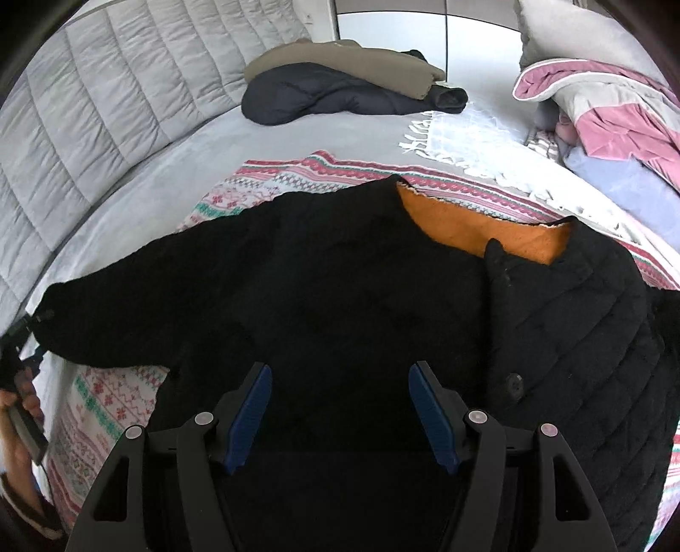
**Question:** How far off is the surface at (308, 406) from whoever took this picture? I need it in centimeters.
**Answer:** It's roughly 15.7 centimeters from the lens.

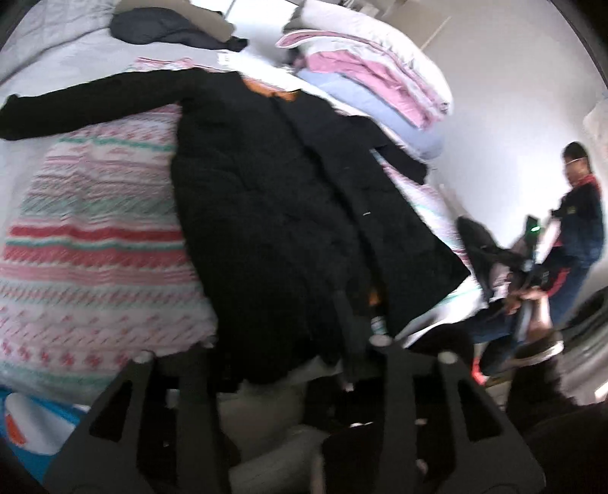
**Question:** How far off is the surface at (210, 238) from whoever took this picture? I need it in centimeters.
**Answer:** It's roughly 22.6 centimeters from the lens.

